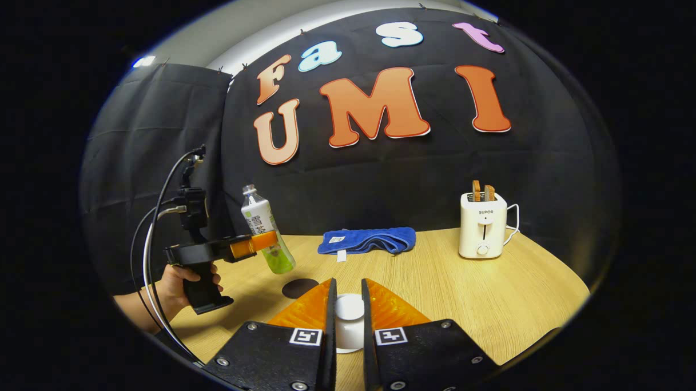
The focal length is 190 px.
| the point at <309, 96>/the point at <448, 192> farther from lens | the point at <309, 96> |
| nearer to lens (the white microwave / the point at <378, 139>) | not in frame |
| Euclidean the point at <481, 141>–the point at <258, 202> | 0.648 meters |
| white toaster position in the image | <482, 225> |
| folded blue towel position in the image | <368, 240> |
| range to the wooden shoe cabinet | not in view |
| more distant: the point at <409, 178> or the dark round coaster | the point at <409, 178> |
